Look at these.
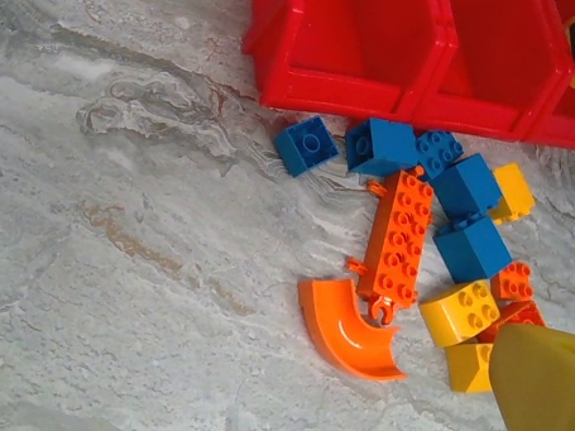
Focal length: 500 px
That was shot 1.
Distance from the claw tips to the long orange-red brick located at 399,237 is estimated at 28 cm.
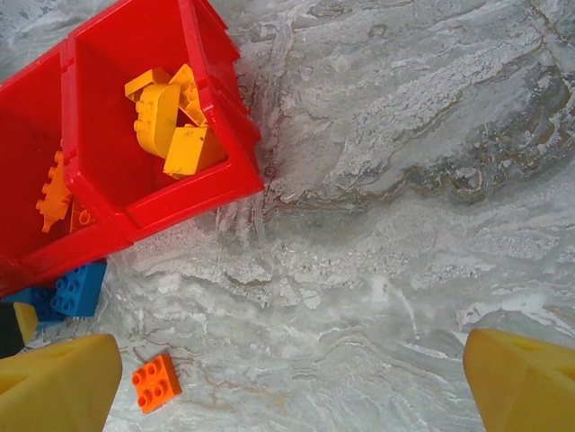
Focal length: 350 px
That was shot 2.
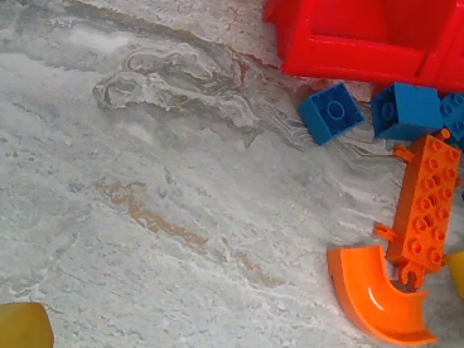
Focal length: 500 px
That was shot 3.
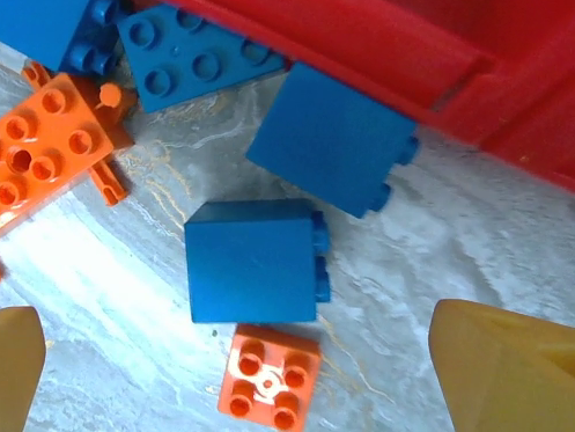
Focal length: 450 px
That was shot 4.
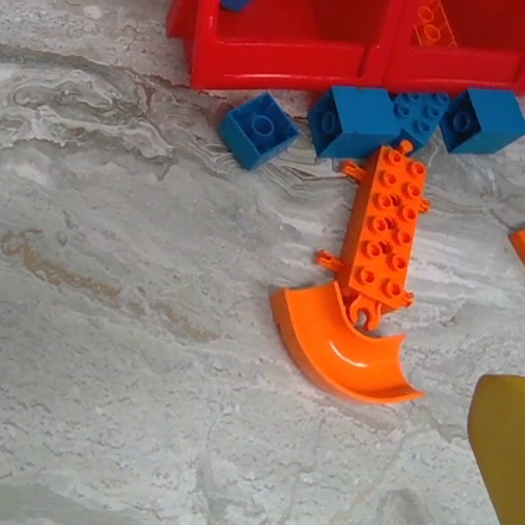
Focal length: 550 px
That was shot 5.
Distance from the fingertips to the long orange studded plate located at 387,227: 24 cm.
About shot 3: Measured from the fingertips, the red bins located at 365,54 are 26 cm away.
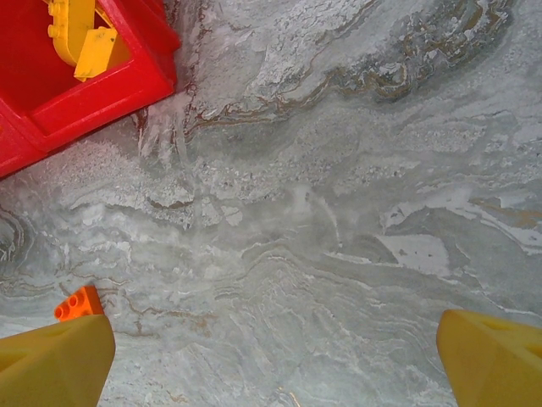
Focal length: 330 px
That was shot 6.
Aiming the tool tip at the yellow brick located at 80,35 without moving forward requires 15 cm left and 8 cm up.
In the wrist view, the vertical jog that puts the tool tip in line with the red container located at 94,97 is 4 cm up.
